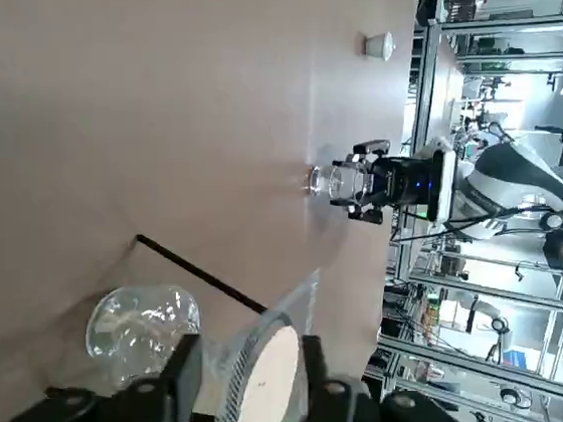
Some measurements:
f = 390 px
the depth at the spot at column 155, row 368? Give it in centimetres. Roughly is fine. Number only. 25
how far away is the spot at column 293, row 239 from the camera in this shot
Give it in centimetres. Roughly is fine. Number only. 58
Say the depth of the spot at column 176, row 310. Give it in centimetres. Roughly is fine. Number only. 27
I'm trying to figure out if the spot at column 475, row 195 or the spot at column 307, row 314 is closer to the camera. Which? spot at column 307, row 314
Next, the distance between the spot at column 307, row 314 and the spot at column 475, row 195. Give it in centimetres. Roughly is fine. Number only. 53
